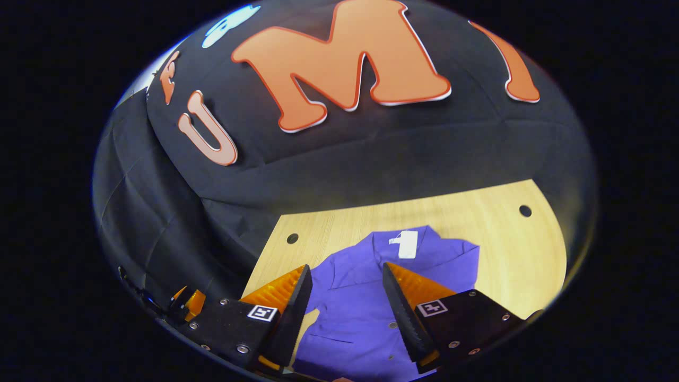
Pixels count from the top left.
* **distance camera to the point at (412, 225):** 48.5 cm.
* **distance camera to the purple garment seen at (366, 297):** 33.0 cm.
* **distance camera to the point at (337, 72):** 22.3 cm.
